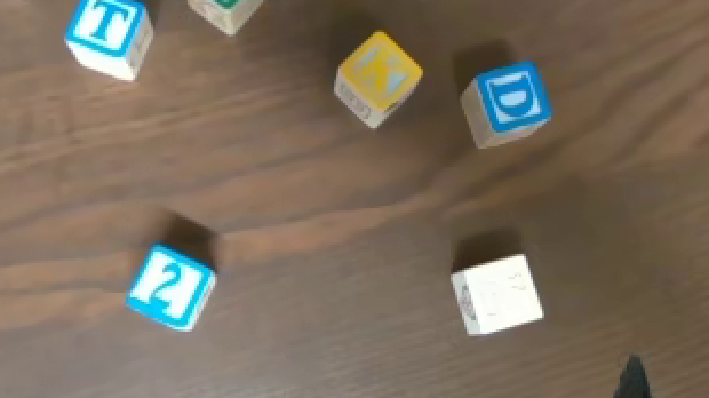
Tell me the distance between the camera and the yellow-faced cube near (380, 74). I need it in centimeters. -> Roughly 35.2 centimeters
Any idea how wide the yellow-faced cube near (380, 74) is? I need it in centimeters. -> Roughly 3.7 centimeters
